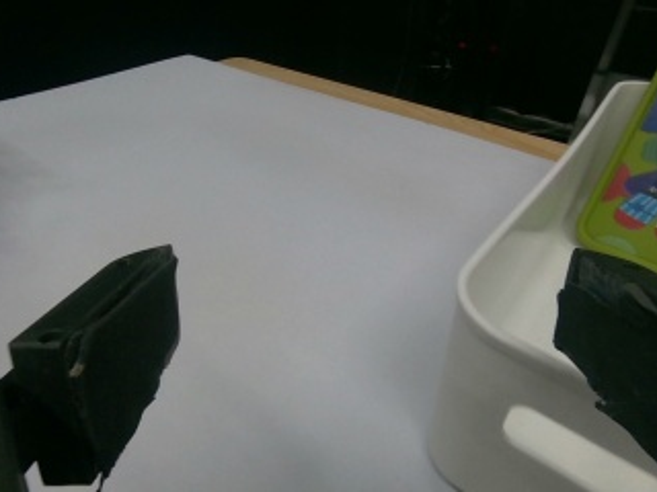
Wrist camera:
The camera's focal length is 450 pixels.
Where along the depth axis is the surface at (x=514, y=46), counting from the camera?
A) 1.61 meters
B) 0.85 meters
A
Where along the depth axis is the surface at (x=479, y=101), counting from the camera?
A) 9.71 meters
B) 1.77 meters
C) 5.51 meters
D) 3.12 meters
B
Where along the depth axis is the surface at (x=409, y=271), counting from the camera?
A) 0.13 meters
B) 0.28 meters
B
